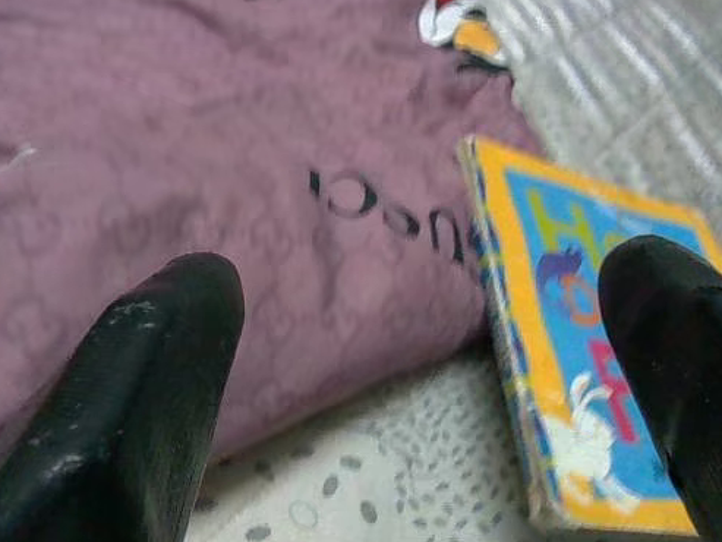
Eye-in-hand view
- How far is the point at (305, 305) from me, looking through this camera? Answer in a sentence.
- The camera is separated from the point at (305, 305) by 19.3cm.
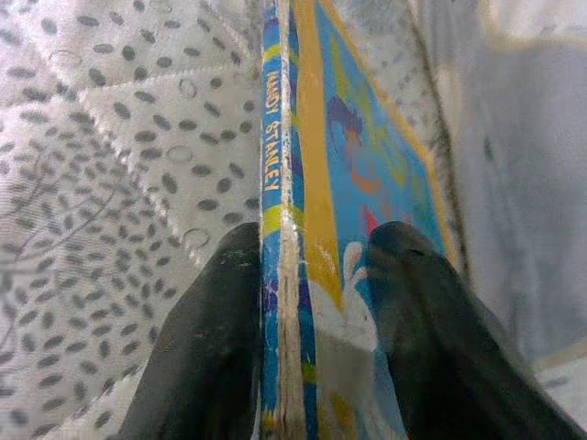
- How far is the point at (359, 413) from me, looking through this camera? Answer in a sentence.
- The camera is separated from the point at (359, 413) by 7.5cm.
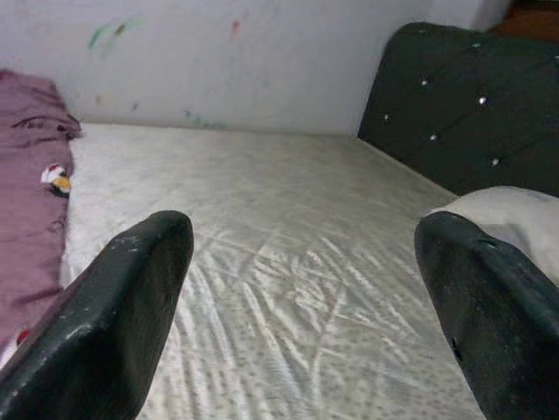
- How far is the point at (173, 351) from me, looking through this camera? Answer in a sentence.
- The camera is separated from the point at (173, 351) by 50.8cm.
